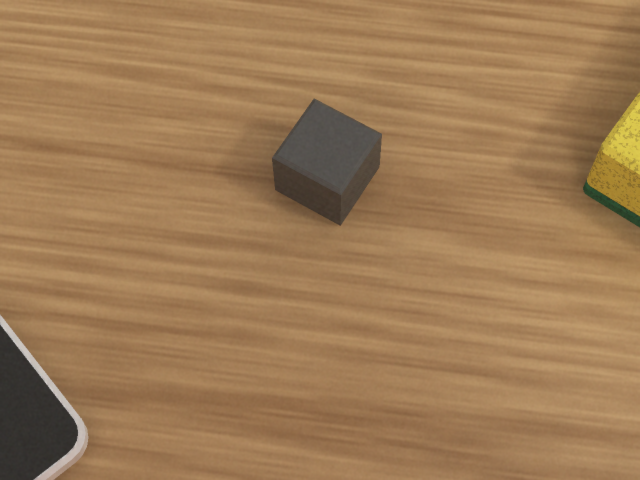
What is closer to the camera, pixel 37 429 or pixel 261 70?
pixel 37 429

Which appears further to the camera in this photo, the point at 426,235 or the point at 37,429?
the point at 426,235

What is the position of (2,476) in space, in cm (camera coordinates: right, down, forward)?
(-10.1, 7.5, 37.5)

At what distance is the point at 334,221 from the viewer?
0.417 meters

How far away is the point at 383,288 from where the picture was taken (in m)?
0.409

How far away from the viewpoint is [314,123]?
0.404 metres

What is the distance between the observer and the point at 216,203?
0.423 meters

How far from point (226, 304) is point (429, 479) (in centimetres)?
9.1

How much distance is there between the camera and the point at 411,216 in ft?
1.377

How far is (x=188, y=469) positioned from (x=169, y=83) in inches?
5.78

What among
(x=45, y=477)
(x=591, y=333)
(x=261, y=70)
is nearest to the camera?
(x=45, y=477)

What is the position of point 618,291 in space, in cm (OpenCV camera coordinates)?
(10.3, 1.8, 40.7)

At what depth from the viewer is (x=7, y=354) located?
39.2 centimetres

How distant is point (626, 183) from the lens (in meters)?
0.399

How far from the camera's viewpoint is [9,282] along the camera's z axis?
1.349 ft

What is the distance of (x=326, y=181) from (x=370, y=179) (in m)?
0.032

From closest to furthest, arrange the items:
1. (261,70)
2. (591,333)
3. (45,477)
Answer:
(45,477)
(591,333)
(261,70)

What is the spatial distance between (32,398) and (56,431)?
0.046ft

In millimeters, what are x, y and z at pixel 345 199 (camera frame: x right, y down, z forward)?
(9, -14, 404)

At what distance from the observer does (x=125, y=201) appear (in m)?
0.423

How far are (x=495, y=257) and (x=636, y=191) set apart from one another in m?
0.053

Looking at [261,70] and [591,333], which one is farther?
[261,70]

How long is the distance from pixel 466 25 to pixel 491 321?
4.74 inches
